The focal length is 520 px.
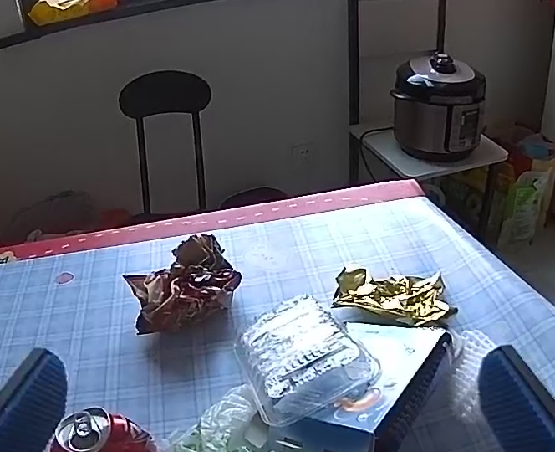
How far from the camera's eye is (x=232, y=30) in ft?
4.625

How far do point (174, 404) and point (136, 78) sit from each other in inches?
43.50

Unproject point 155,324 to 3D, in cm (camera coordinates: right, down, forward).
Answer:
(-13.9, 11.2, 56.8)

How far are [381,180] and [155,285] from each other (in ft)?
3.815

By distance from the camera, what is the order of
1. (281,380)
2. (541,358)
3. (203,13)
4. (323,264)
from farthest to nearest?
(203,13), (323,264), (541,358), (281,380)

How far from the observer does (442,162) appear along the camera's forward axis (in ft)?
4.742

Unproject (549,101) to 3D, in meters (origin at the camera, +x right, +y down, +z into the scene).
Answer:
(1.040, -0.468, 1.730)

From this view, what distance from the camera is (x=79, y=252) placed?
0.734 m

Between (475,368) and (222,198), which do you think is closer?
(475,368)

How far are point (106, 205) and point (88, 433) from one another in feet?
4.167

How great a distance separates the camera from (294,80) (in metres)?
1.569

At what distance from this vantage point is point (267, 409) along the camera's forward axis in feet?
1.405

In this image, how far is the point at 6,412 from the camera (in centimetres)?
8.3

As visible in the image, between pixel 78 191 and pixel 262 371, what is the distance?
4.028 ft

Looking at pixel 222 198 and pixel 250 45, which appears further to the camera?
pixel 222 198

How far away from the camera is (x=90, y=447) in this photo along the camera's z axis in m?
0.367

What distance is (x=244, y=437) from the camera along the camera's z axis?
43.4cm

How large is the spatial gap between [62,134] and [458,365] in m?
1.292

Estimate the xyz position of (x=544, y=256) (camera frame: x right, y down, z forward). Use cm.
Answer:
(97.9, 11.7, 170.9)

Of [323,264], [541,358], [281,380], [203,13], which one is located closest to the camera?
[281,380]

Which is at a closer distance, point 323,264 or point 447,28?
point 323,264

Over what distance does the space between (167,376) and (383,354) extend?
0.239 metres

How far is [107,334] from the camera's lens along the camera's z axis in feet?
1.956
